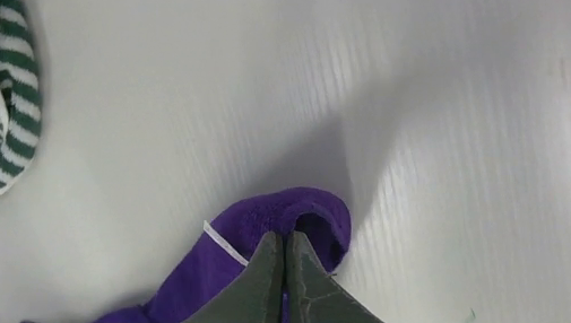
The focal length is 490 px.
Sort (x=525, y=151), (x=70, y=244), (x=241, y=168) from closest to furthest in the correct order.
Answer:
(x=525, y=151)
(x=241, y=168)
(x=70, y=244)

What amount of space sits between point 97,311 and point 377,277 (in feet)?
0.795

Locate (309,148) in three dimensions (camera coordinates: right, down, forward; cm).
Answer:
(1.2, -0.6, 25.2)

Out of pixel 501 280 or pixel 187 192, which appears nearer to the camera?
pixel 501 280

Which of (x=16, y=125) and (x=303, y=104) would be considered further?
(x=16, y=125)

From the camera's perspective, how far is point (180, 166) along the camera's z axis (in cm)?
29.2

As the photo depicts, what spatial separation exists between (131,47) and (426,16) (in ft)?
0.521

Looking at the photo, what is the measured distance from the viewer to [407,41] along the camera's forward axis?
213 mm

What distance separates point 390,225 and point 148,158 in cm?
15.1

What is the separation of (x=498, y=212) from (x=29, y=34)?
28.3cm

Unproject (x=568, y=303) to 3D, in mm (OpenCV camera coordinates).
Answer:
(135, 68, 227)

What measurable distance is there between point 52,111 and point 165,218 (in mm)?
101

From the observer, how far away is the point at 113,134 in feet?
0.999

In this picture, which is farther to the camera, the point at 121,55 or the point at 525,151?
the point at 121,55

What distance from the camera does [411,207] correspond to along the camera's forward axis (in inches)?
9.49

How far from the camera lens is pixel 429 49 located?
0.210 m

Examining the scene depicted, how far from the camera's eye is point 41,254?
0.387 meters

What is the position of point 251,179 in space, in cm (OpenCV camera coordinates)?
(-1.9, 1.0, 27.4)

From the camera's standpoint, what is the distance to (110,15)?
0.887ft

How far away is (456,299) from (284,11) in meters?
0.169

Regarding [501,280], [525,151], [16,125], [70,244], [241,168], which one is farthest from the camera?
[70,244]

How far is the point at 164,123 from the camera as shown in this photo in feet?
0.933

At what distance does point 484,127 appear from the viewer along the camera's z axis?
8.36 inches
